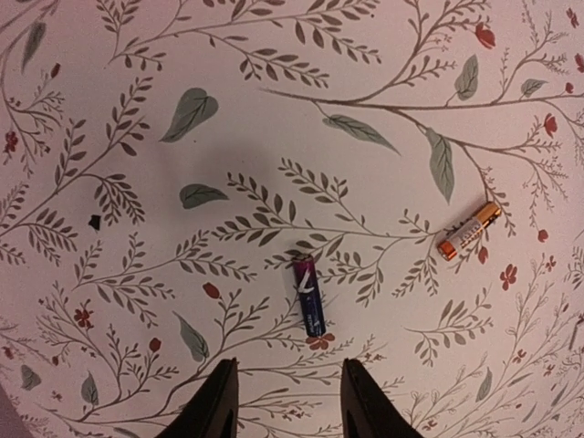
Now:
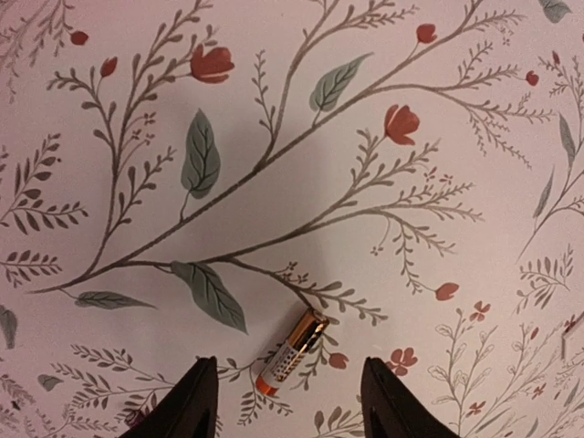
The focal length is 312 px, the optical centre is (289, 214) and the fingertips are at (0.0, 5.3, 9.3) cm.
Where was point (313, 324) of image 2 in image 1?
[495, 211]
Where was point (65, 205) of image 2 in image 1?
[362, 45]
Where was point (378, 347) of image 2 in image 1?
[504, 256]
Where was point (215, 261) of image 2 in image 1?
[454, 142]
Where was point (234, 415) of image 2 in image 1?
[396, 282]
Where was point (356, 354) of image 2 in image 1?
[493, 255]
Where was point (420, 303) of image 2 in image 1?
[530, 235]
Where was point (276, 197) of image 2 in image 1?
[495, 124]
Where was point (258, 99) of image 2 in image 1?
[501, 69]
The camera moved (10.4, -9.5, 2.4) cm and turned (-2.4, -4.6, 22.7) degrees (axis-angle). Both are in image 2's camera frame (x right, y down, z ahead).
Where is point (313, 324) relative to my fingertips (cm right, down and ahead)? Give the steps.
Same point in image 1: (495, 211)
Lens distortion: too large to triangulate
Depth ≈ 11.2 cm
Right of the camera ≈ 0.9 cm
Down from the camera ≈ 4.1 cm
From the fingertips = (right, down, depth) - fingertips = (0.9, 4.1, 11.2) - (0.0, 5.3, 9.3) = (0.9, -1.2, 1.9) cm
Between the fingers? no
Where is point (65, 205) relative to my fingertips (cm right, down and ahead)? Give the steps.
Same point in image 1: (362, 45)
Lens distortion: too large to triangulate
Depth ≈ 10.7 cm
Right of the camera ≈ -9.3 cm
Down from the camera ≈ -0.4 cm
From the fingertips = (right, down, depth) - fingertips = (-9.3, -0.4, 10.7) - (0.0, 5.3, 9.3) = (-9.3, -5.7, 1.4) cm
Between the fingers? no
